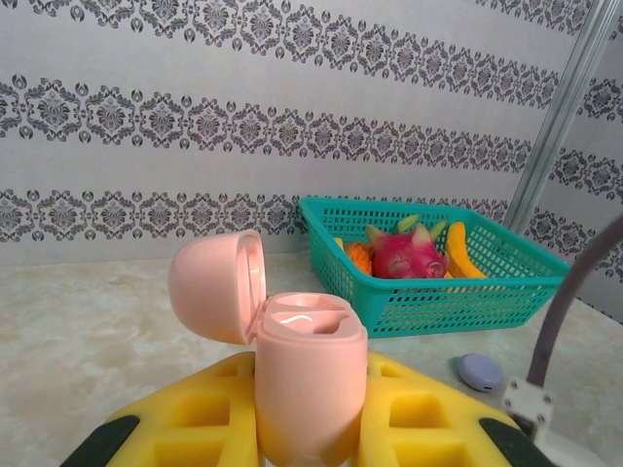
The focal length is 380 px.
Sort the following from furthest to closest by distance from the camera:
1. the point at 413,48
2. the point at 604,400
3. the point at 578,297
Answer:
the point at 578,297 → the point at 413,48 → the point at 604,400

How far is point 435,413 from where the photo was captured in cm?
6.9

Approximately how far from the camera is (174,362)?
0.393 metres

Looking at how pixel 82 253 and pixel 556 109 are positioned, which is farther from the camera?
pixel 556 109

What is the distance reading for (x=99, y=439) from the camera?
0.059m

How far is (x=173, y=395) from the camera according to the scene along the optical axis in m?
0.070

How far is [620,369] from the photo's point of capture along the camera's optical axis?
1.684ft

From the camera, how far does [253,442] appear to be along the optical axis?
6.3cm

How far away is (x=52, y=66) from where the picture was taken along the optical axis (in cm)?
42.6

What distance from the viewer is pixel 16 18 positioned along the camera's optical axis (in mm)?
398

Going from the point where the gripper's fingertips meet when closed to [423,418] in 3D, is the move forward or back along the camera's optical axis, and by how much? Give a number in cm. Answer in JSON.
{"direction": "back", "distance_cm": 2.4}

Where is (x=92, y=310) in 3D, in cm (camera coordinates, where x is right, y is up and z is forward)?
(-24.7, -8.6, 44.3)

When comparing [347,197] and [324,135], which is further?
[347,197]

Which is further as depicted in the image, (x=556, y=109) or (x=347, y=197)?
(x=556, y=109)

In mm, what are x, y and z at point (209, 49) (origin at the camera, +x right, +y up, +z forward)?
(-121, 239, 484)

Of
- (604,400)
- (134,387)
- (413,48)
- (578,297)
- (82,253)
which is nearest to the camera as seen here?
(134,387)

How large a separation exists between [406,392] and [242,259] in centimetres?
4.1

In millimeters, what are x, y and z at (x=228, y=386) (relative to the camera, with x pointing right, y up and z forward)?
(-15, -30, 76)

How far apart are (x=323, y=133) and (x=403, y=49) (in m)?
0.181

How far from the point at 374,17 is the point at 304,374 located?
605 mm

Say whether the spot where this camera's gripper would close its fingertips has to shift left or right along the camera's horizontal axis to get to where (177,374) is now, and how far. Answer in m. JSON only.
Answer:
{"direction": "left", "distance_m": 0.128}

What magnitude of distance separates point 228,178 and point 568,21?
69.1 cm

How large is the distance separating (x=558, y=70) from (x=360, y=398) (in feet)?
2.966

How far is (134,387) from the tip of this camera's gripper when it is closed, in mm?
326

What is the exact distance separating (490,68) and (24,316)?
2.587 feet

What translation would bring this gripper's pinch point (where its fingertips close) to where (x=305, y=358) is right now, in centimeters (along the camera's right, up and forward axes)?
(-0.1, 1.5, -3.2)

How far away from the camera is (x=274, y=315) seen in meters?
0.074
